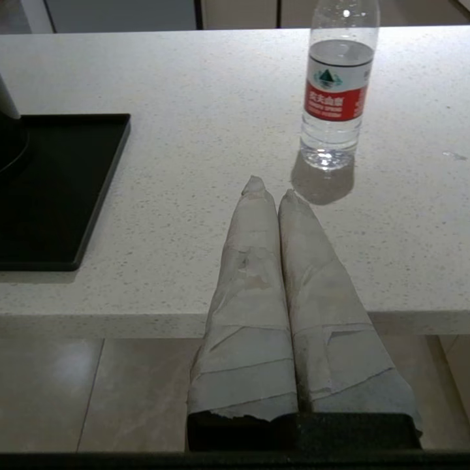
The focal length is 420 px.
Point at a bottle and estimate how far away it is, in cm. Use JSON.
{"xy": [346, 30], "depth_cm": 36.4}
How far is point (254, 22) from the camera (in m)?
1.789
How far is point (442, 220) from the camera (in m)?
0.404
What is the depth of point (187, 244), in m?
0.386
